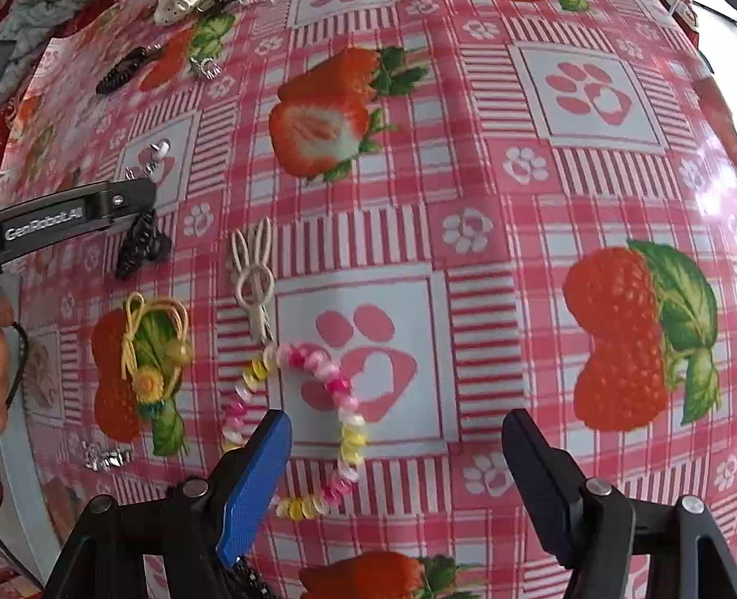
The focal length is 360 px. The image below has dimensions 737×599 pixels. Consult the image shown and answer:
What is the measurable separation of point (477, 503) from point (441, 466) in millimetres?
22

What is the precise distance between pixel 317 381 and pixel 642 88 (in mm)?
228

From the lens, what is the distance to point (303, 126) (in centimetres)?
16.1

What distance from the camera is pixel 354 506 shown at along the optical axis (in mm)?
127

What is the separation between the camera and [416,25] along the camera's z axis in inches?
6.27

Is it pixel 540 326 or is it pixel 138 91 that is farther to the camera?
pixel 138 91

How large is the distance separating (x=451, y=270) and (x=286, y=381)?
0.259ft

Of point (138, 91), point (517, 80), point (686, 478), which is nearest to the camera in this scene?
point (686, 478)

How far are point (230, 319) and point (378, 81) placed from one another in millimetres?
135

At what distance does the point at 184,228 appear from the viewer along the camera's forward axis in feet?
0.547

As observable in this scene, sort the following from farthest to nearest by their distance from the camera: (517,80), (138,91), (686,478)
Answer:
(138,91)
(517,80)
(686,478)

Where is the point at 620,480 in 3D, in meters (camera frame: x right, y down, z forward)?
(0.102, 0.073, 0.106)

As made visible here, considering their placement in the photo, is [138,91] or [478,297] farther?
[138,91]

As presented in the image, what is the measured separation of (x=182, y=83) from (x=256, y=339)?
196 millimetres

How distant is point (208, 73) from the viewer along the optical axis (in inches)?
7.33

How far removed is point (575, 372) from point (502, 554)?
81 millimetres

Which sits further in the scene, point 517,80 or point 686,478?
point 517,80

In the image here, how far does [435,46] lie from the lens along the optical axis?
15.4 centimetres

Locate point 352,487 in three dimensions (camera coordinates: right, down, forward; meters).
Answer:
(-0.007, 0.074, 0.128)

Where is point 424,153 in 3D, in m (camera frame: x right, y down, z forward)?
(0.023, -0.063, 0.144)

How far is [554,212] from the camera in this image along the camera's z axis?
12.9cm

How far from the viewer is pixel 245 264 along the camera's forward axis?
0.151 m

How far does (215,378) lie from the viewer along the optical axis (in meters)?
0.149
